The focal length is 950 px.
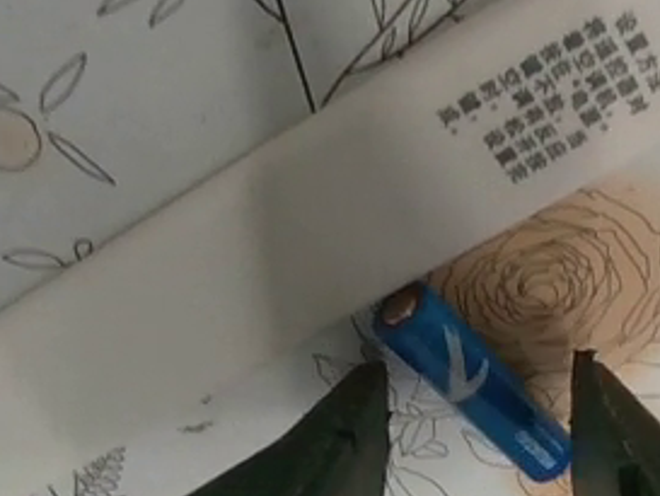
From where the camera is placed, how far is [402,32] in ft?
0.385

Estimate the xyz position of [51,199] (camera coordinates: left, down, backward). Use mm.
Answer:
(36, -6, -132)

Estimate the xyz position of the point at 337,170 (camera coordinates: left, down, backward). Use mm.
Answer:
(-1, -10, -126)

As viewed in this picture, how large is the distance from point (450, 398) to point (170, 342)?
0.042 metres

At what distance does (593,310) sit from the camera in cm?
14.4

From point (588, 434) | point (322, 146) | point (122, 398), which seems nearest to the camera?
point (588, 434)

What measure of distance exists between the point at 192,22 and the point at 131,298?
42mm

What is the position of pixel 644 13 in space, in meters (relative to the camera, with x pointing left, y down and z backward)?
(-0.038, -0.029, -0.112)

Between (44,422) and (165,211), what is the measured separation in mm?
43

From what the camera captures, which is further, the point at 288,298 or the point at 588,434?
the point at 288,298

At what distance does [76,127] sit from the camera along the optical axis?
12.5cm

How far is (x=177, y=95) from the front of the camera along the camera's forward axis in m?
0.123

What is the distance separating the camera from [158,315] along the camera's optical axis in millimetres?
141

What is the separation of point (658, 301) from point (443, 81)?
2.09 inches

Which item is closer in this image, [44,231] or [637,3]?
[637,3]

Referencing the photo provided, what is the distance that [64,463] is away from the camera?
15.9 cm

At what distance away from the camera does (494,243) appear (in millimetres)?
136

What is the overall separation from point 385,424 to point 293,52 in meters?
0.047

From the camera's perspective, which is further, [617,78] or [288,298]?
[288,298]

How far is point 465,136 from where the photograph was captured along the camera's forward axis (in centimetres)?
12.1

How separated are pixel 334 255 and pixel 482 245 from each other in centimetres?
2.1

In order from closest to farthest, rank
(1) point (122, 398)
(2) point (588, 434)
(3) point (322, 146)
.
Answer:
(2) point (588, 434) → (3) point (322, 146) → (1) point (122, 398)

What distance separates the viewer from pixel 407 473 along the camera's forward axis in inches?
6.49
